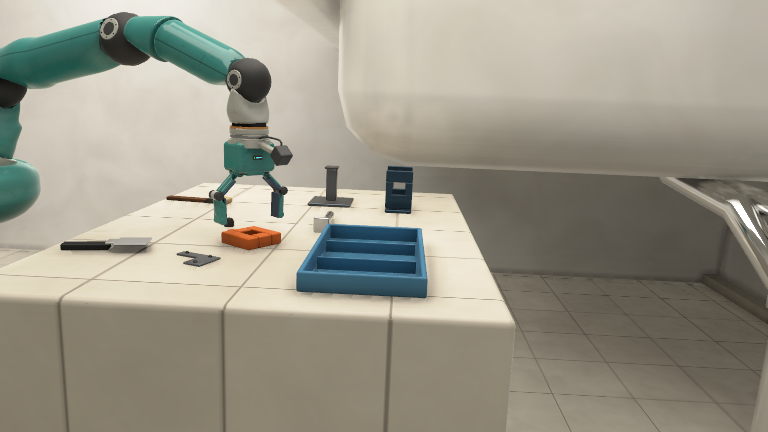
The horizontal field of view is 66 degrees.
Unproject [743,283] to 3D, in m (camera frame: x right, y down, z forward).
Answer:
(2.074, 0.389, 3.393)

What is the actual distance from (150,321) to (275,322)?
0.499 ft

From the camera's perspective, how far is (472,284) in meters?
0.827

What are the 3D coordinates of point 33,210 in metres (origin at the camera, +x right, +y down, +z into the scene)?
(-2.226, -0.035, 3.735)

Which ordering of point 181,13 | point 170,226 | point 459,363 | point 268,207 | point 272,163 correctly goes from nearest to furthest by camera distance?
1. point 459,363
2. point 272,163
3. point 170,226
4. point 268,207
5. point 181,13

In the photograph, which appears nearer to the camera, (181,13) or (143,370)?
(143,370)

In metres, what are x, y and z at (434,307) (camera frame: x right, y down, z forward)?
(0.063, 0.113, 0.729)

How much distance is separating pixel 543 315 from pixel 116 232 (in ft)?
7.817

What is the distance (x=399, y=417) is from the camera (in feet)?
2.370

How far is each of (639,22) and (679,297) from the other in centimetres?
234.5

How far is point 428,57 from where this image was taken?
1531mm

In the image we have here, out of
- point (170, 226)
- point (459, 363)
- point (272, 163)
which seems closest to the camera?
point (459, 363)

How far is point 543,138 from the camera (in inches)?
62.57

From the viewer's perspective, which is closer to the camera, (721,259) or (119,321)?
(119,321)

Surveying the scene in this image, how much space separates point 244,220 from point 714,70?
1.237 m

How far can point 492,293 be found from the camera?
792mm

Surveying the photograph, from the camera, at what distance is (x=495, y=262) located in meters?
3.691

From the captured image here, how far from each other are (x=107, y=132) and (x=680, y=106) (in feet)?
10.646

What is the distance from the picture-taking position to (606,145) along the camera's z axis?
159.8 cm

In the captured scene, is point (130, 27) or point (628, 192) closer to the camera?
point (130, 27)

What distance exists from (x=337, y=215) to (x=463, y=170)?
7.905ft

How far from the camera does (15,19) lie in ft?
11.505

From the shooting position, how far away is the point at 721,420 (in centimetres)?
204.5
